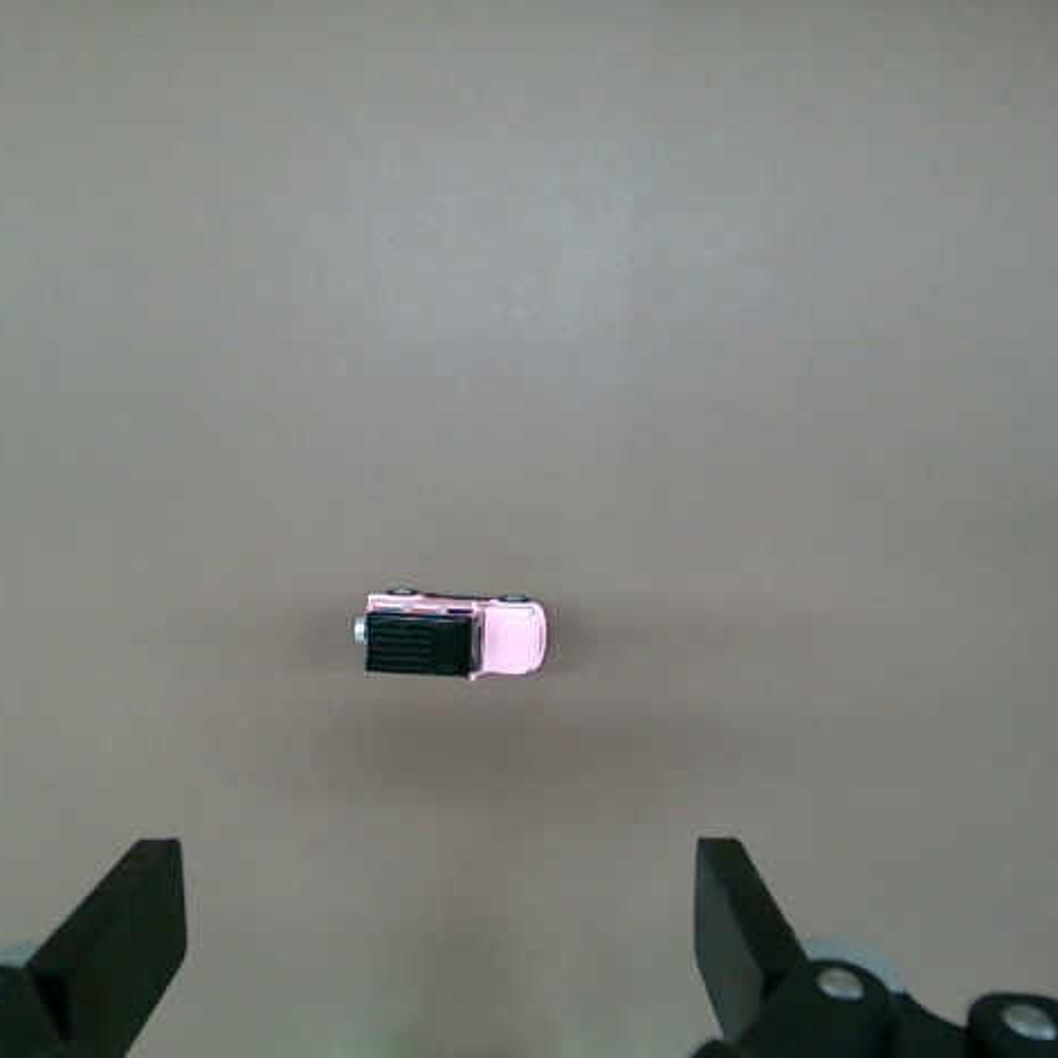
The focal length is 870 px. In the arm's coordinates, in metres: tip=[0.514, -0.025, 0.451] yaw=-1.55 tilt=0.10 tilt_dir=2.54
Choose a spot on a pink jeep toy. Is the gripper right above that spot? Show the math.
Pink jeep toy: pixel (452, 639)
Spot straight below the gripper: (519, 507)
Gap right in the picture ≈ -0.045 m
Gap up in the picture ≈ -0.080 m
Picture right, in the arm's axes = (cos(yaw), sin(yaw)) = (cos(-1.55), sin(-1.55)) = (0.021, -1.000)
Picture up, in the arm's axes = (-sin(yaw), cos(yaw)) = (1.000, 0.021)
Move = gap right · picture right + gap up · picture up = -0.045 · (0.021, -1.000) + (-0.080) · (1.000, 0.021) = (-0.081, 0.043) m
New position = tip + move = (0.514, -0.025) + (-0.081, 0.043) = (0.433, 0.018) m
Distance to move = √((-0.081)² + 0.043²) = 0.092 m
Lined up (within 0.02 m)? 0.092 ≥ 0.02, so no
